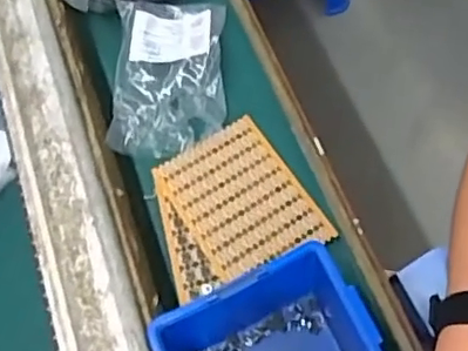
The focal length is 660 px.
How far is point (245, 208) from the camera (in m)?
0.49
